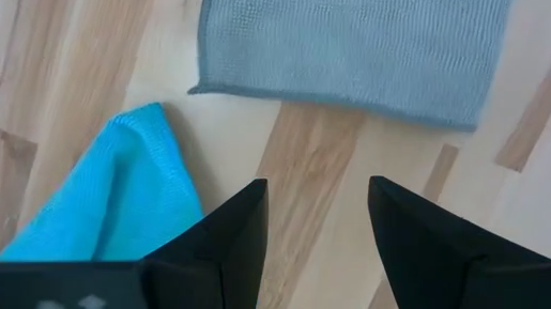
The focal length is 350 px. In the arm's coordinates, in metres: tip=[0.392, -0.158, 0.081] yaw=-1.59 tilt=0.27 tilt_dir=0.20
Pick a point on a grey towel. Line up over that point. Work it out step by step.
Grey towel: pixel (353, 21)
Going straight down, the gripper lands at: (312, 154)
Gap right in the picture ≈ 0.022 m
Gap up in the picture ≈ 0.071 m
Picture right, in the arm's axes = (cos(yaw), sin(yaw)) = (cos(-1.59), sin(-1.59)) = (-0.019, -1.000)
Picture up, in the arm's axes = (-sin(yaw), cos(yaw)) = (1.000, -0.019)
Move = gap right × picture right + gap up × picture up = 0.022 × (-0.019, -1.000) + 0.071 × (1.000, -0.019) = (0.071, -0.023) m
Goal = tip + move = (0.392, -0.158) + (0.071, -0.023) = (0.463, -0.181) m
Distance to move = √(0.071² + (-0.023)²) = 0.075 m
Lined up before the move (within 0.02 m)? 0.075 ≥ 0.02, so no
